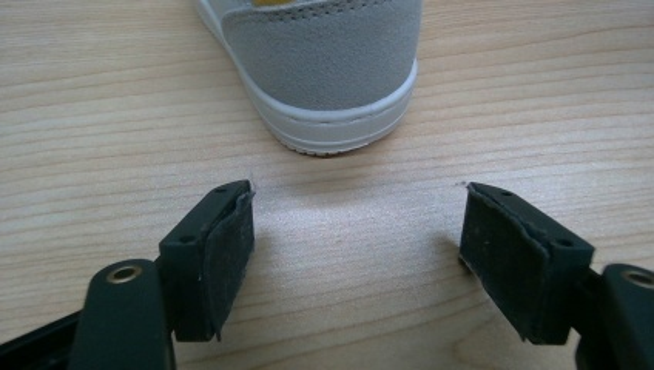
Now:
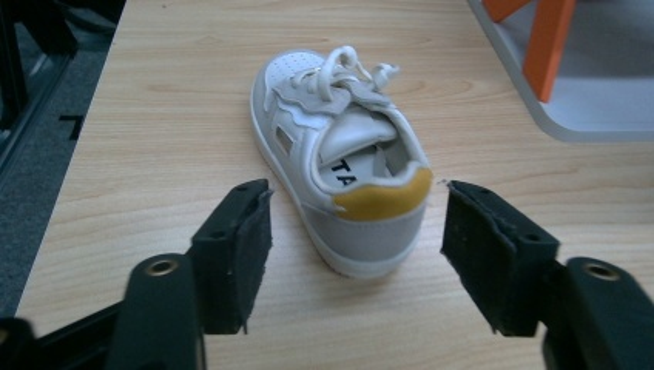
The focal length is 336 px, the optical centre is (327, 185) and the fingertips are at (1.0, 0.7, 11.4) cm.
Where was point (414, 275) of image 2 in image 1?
[414, 150]
